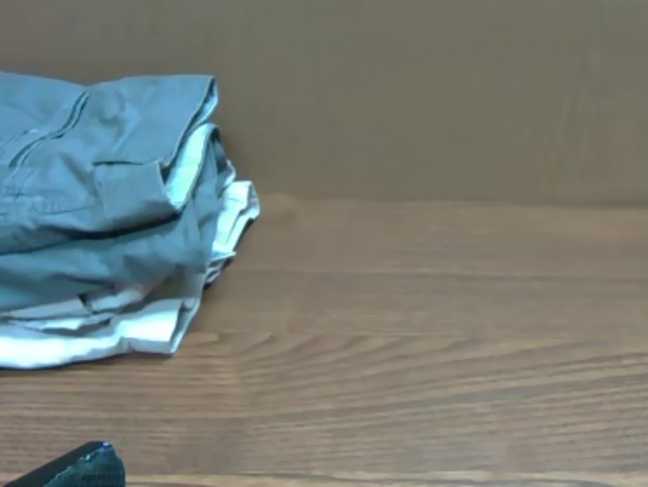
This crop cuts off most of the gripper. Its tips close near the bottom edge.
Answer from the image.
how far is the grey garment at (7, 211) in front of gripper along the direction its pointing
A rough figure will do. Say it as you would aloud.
Twenty-five centimetres
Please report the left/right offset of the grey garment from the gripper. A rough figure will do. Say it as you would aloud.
Twenty-three centimetres left
